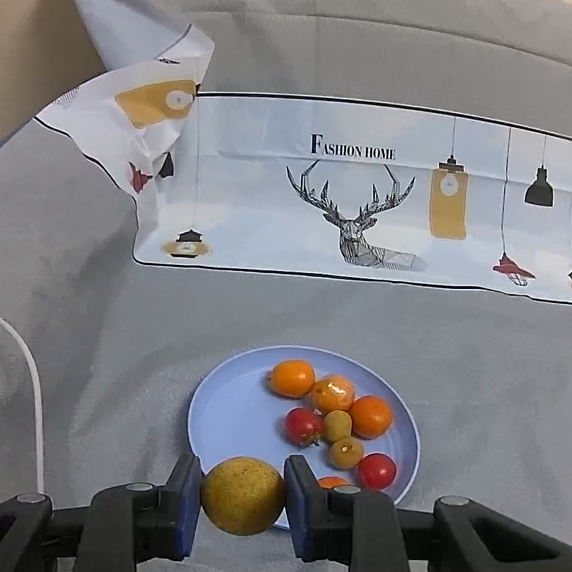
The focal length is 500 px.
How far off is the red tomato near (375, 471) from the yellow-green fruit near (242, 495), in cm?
27.7
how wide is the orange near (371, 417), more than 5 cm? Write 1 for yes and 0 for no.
0
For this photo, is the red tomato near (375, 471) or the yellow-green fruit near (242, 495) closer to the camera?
yellow-green fruit
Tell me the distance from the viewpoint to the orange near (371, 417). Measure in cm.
41.5
